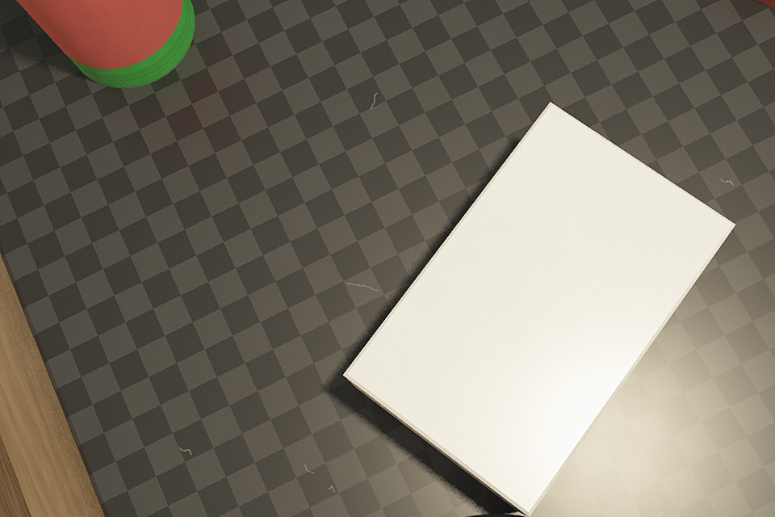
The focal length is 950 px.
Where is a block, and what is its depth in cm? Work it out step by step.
Position in the image: (538, 307)
Endpoints: (435, 447), (638, 161)
Apparent size = √((638 − 435)² + (447 − 161)²) = 351 px
Physical size ≈ 9.3 cm
Distance from the camera = focal length × physical size ÷ apparent size = 950 × 9.3 ÷ 351 = 25.2 cm
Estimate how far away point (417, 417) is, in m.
0.243
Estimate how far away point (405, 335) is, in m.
0.248
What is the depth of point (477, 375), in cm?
24.4
